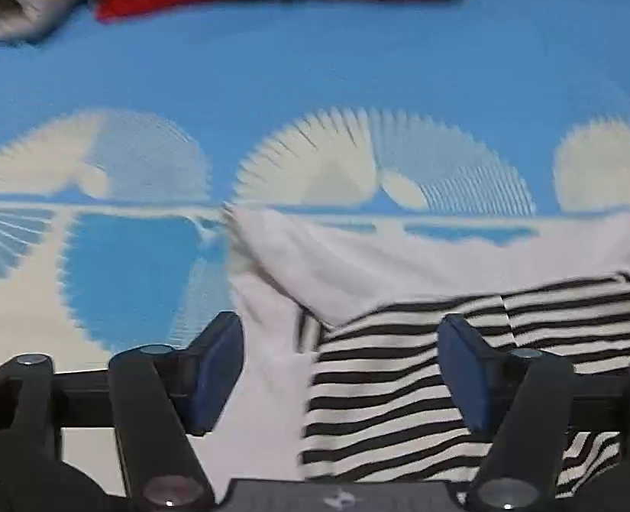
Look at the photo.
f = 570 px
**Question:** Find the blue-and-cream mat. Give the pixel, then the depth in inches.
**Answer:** (360, 60), 26.2 in

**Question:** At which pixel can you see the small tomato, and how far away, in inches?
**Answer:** no small tomato visible

